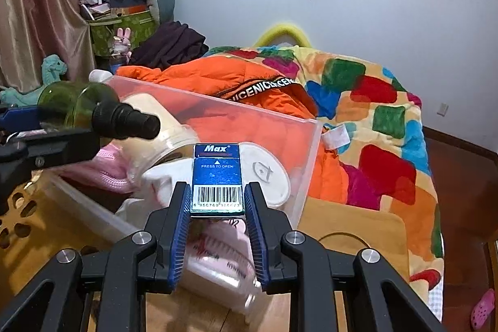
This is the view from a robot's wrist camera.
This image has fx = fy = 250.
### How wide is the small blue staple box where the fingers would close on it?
25 millimeters

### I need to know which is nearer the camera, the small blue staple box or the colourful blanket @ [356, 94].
the small blue staple box

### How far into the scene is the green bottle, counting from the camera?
138 millimeters

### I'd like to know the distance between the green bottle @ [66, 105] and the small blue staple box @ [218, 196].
108 millimeters

